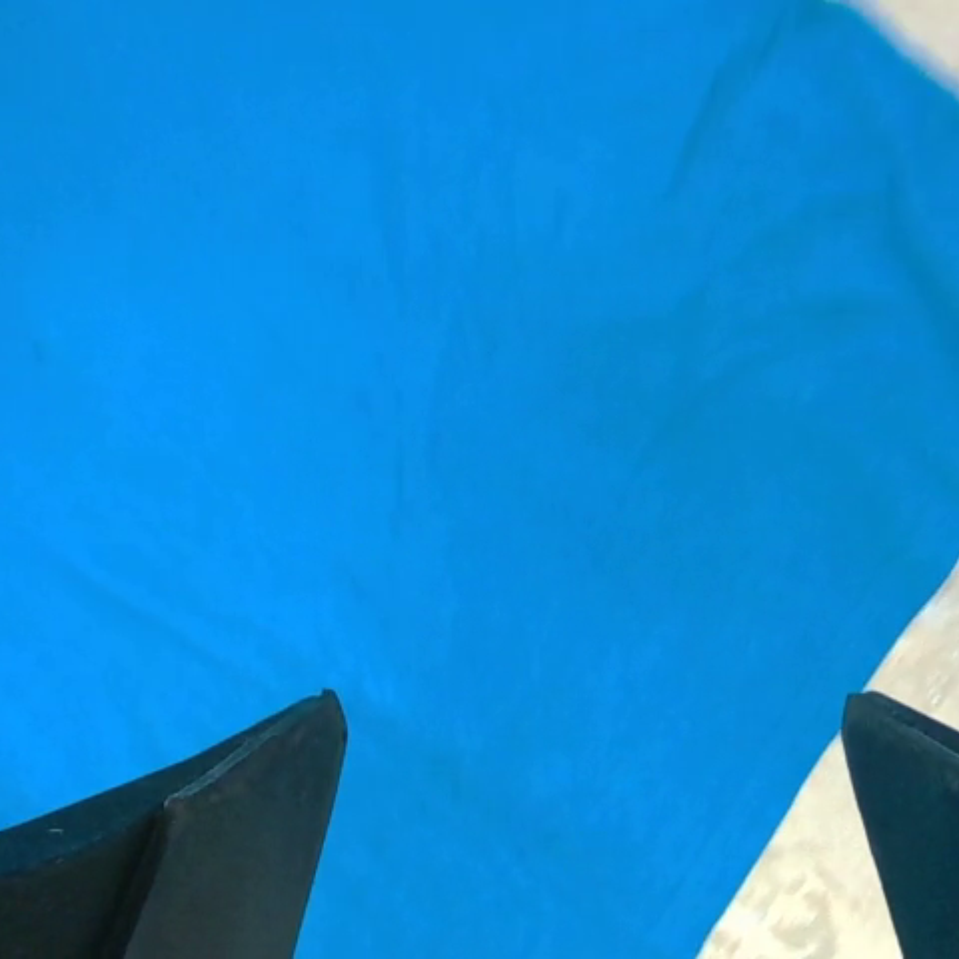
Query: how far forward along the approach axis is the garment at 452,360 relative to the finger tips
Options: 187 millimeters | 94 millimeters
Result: 187 millimeters
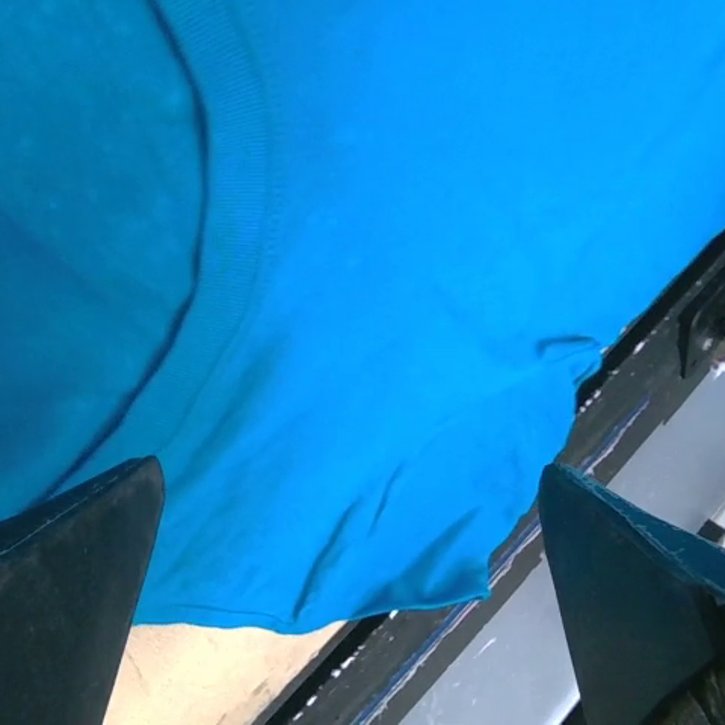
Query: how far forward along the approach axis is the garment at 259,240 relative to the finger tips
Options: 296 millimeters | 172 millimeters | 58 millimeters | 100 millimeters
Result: 58 millimeters
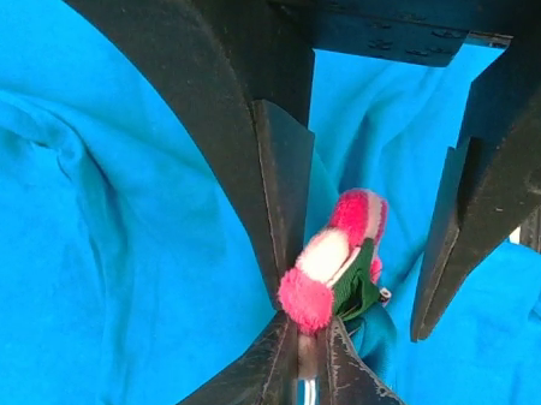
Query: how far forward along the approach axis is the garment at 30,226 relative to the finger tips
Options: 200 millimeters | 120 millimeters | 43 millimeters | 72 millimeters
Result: 72 millimeters
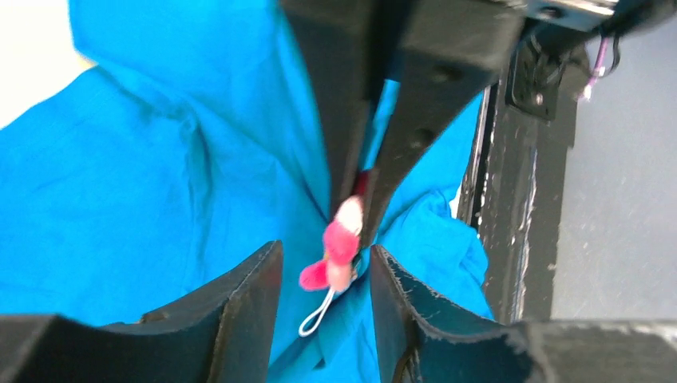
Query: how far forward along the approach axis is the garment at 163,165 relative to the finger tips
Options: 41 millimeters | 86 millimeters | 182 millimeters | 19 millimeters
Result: 86 millimeters
